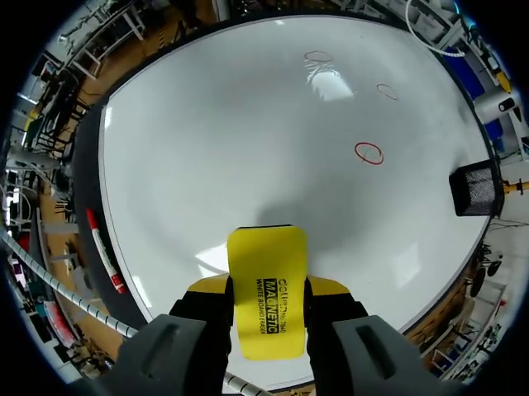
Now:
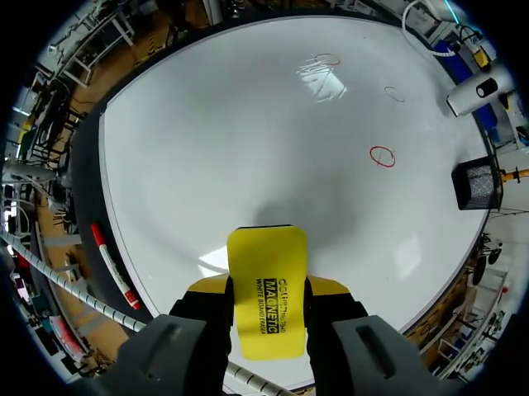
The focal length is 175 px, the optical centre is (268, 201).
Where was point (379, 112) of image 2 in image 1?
[369, 109]
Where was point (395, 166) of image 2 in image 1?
[383, 164]
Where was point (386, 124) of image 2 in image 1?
[376, 121]
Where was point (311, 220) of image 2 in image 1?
[286, 214]
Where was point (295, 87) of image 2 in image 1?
[281, 83]
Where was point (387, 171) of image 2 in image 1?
[373, 168]
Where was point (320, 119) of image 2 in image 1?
[303, 114]
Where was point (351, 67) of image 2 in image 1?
[343, 64]
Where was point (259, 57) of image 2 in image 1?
[250, 55]
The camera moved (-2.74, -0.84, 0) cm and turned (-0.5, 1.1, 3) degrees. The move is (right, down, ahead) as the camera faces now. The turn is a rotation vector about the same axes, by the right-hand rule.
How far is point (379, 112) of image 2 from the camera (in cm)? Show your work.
In image 1: (369, 109)
Lens distortion: too large to triangulate
Depth: about 17.3 cm
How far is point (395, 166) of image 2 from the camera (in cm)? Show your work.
In image 1: (383, 164)
Lens distortion: too large to triangulate
Depth: about 16.9 cm
